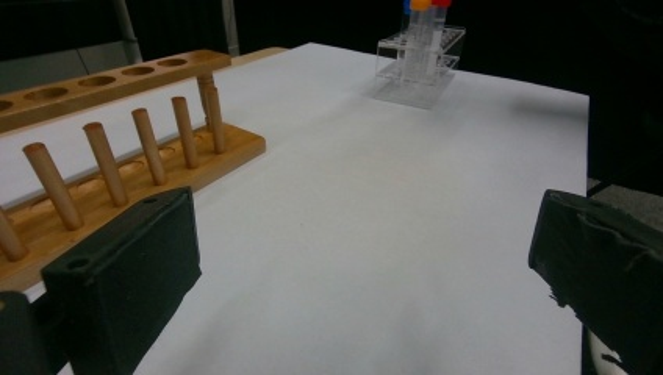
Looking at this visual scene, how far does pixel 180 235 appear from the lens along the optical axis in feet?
0.257

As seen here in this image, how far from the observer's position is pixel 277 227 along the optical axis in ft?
0.798

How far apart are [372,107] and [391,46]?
3.12 inches

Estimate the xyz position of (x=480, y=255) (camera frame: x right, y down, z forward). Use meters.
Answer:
(0.100, 0.045, 0.227)

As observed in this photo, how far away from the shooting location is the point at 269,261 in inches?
8.53

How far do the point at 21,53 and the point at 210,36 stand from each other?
4.077 feet

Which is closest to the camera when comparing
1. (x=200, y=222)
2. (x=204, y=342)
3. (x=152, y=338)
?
(x=152, y=338)

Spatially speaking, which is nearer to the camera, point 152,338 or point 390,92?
point 152,338

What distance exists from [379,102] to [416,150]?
132 mm

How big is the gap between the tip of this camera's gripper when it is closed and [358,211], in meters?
0.148

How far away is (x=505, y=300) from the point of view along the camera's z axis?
0.649 feet

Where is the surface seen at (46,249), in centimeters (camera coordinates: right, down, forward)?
(-16.8, 3.6, 19.8)

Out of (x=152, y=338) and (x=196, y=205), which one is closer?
(x=152, y=338)

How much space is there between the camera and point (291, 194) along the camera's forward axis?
27.5 cm

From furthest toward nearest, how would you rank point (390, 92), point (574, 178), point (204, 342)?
point (390, 92) > point (574, 178) > point (204, 342)

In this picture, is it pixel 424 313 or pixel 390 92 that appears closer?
pixel 424 313

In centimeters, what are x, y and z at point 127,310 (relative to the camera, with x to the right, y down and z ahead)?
(-3.7, 2.2, 6.2)

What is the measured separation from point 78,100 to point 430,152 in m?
0.289

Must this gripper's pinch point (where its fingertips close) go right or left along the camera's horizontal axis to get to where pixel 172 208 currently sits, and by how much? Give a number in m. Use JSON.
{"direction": "left", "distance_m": 0.045}

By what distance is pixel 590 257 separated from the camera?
6.9 centimetres

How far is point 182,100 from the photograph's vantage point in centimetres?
24.4

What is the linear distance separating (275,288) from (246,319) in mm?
25

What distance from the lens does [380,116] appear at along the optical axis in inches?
16.13

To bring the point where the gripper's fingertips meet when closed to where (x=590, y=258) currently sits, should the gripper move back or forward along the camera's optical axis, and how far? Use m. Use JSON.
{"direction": "back", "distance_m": 0.044}

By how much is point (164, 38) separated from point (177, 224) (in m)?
2.538

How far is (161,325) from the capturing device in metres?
0.073

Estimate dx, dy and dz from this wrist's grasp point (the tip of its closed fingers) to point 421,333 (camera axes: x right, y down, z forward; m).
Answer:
(0.038, 0.070, 0.066)
